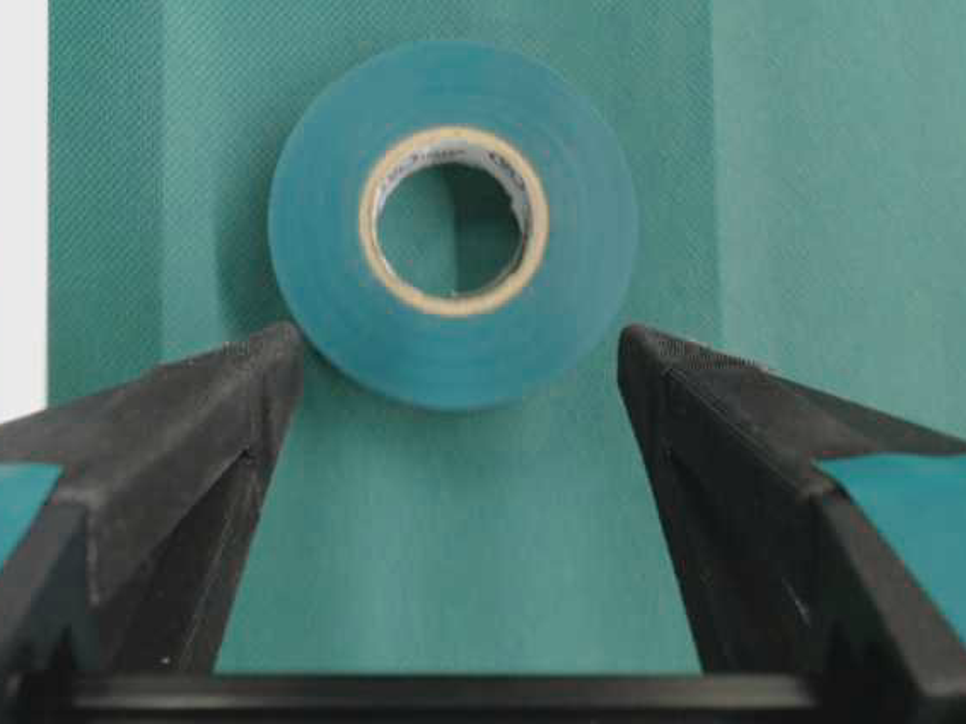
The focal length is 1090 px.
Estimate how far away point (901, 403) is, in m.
0.227
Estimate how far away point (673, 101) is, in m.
0.233
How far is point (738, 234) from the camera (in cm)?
23.0
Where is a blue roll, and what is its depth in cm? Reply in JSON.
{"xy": [424, 105], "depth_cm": 21.4}
